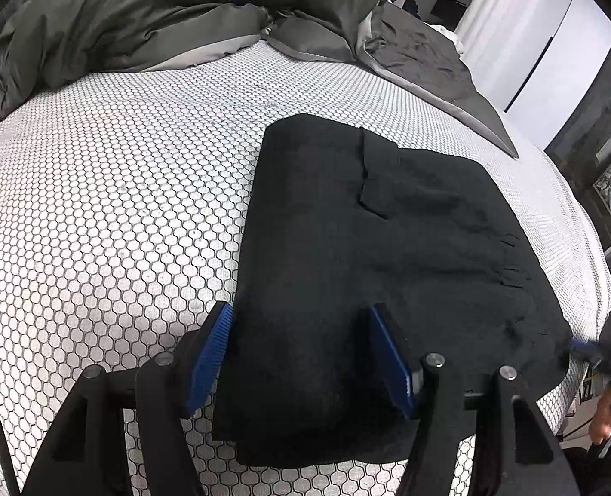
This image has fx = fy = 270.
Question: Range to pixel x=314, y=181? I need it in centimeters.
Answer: 18.1 centimeters.

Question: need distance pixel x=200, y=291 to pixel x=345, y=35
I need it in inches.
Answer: Roughly 23.9 inches.

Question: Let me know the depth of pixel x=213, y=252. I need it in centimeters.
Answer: Looks like 15.7 centimeters.

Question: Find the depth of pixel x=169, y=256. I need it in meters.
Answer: Around 0.145 meters.

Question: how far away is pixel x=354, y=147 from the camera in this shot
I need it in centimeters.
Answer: 21.2 centimeters.

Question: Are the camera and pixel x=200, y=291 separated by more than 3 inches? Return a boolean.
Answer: true

